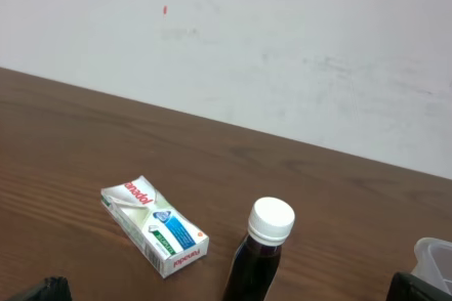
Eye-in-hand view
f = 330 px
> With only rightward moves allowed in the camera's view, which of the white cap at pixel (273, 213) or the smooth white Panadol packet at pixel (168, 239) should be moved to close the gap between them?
The smooth white Panadol packet.
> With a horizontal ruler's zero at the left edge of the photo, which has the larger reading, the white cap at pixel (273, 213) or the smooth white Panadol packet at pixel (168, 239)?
The white cap.
